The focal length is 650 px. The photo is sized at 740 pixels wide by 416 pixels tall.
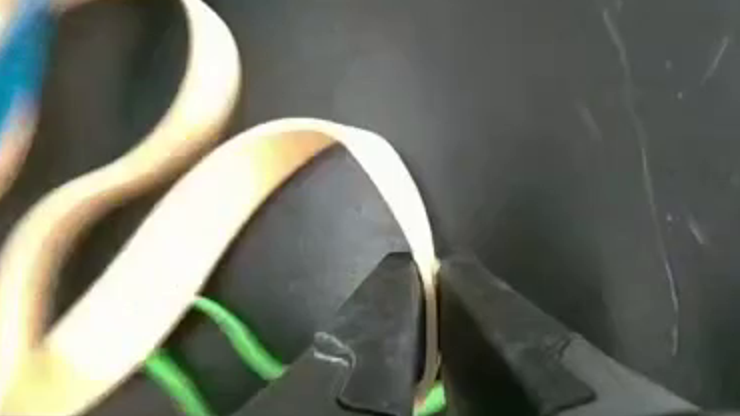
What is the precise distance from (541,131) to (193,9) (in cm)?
7.5

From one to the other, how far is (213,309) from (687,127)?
0.100 metres

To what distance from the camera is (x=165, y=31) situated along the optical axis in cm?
14.5

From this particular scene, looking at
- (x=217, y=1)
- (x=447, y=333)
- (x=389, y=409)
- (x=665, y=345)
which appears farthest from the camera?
(x=217, y=1)

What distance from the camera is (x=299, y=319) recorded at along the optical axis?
13.2 cm

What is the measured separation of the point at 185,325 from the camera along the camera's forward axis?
135mm

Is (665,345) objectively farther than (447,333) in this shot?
Yes

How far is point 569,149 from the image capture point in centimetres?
12.8

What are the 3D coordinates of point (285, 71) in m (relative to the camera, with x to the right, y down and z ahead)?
(-0.018, -0.030, 0.140)

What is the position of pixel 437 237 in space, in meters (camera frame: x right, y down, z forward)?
(0.013, 0.006, 0.131)

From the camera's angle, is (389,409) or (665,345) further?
(665,345)

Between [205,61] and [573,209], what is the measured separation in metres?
0.079

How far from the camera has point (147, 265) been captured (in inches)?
5.06

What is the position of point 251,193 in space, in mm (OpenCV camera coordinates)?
(-24, -3, 133)

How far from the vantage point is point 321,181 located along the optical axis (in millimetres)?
135

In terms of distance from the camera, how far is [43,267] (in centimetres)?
13.5

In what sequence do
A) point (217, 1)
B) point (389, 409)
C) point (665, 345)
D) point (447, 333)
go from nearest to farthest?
point (389, 409)
point (447, 333)
point (665, 345)
point (217, 1)

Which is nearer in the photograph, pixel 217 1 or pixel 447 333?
pixel 447 333

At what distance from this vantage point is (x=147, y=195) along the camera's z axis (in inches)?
5.46

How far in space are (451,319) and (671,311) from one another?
0.053m

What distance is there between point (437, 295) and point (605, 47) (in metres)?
0.063

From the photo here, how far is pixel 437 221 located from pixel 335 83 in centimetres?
3.6

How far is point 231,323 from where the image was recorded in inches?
5.20
